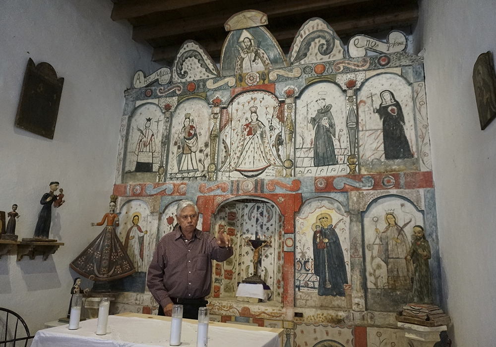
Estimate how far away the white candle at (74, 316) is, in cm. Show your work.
Edges: (76, 306), (73, 329)
True size ≈ 18.3 cm
Apparent size = √((76 − 73)² + (329 − 306)²) = 23 px
Focal length ≈ 370 px
Distance from the camera = focal length × true size / apparent size = 370 × 18.3 / 23 = 294.4 cm
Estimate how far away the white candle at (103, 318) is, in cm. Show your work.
Edges: (105, 297), (100, 335)
True size ≈ 28.8 cm
Apparent size = √((105 − 100)² + (335 − 297)²) = 38 px
Distance from the camera = focal length × true size / apparent size = 370 × 28.8 / 38 = 280.4 cm
